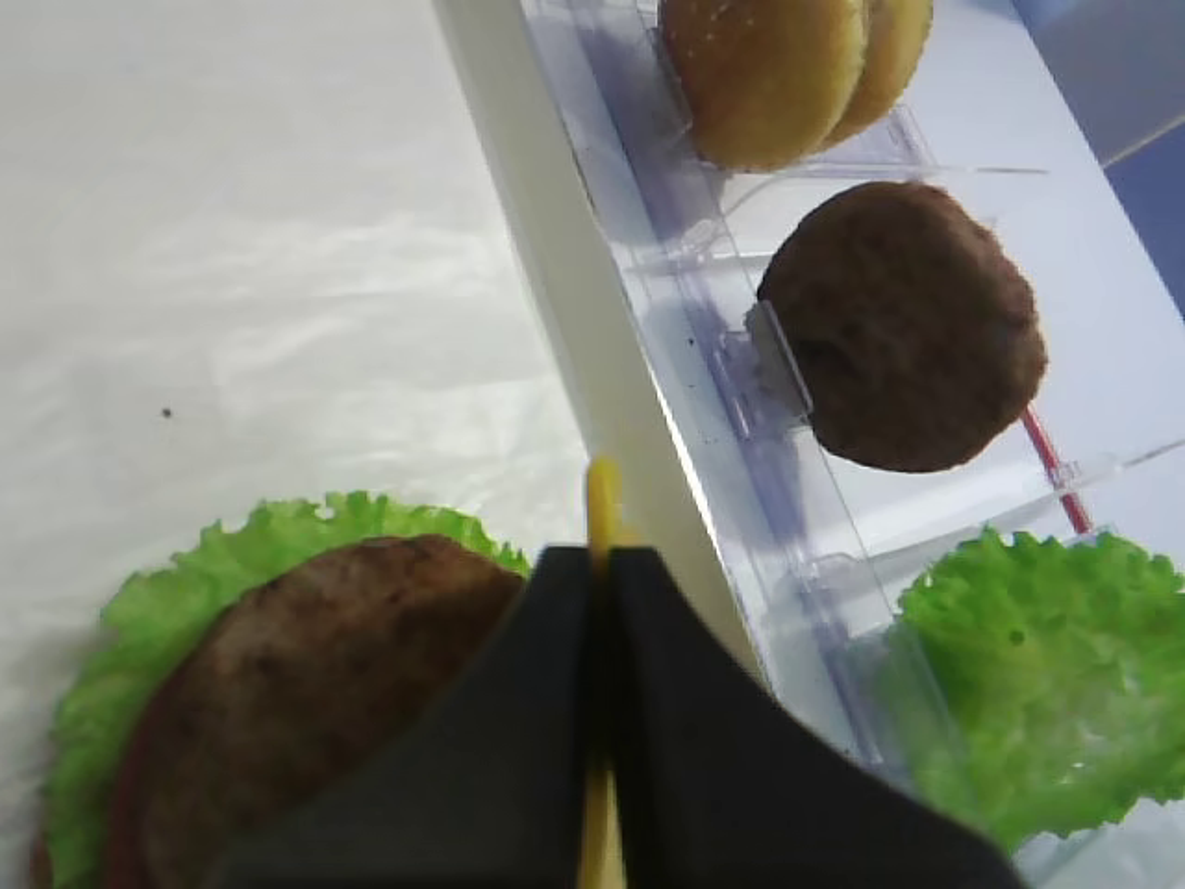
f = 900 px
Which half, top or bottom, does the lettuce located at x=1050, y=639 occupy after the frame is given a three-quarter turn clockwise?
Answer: top
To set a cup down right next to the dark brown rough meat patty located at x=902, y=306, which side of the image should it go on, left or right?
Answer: right
